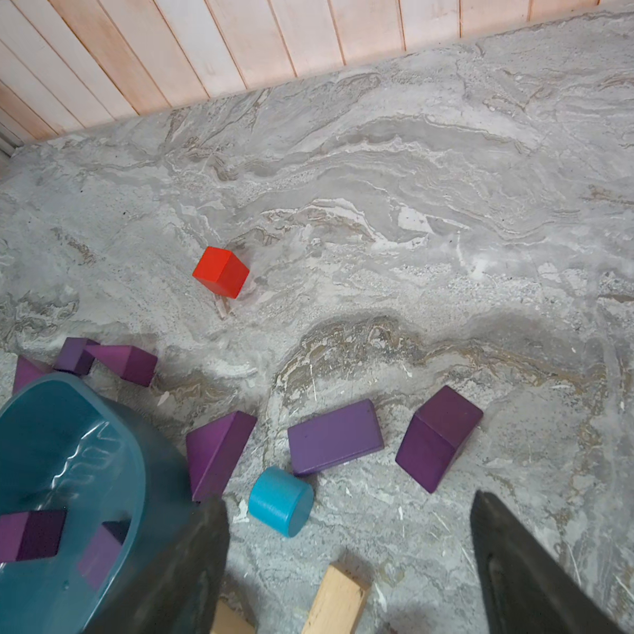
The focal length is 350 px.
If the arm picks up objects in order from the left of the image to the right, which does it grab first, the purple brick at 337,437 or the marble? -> the purple brick
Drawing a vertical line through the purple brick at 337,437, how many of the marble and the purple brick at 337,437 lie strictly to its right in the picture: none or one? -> one
